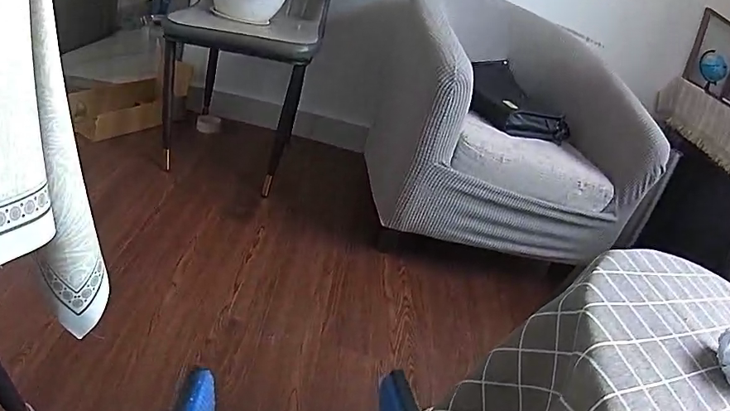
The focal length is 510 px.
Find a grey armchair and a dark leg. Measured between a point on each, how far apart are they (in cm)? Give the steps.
Grey armchair: pixel (449, 176), depth ≈ 108.8 cm
Dark leg: pixel (297, 71), depth ≈ 124.2 cm
Difference in the image plane ≈ 44.5 cm
Depth difference = 124.2 - 108.8 = 15.4 cm
Distance = √(difference in the image plane² + depth difference²) = √(44.5² + 15.4²) = 47.1 cm
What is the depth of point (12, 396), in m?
0.584
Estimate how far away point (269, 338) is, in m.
0.978
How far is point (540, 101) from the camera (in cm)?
133.6
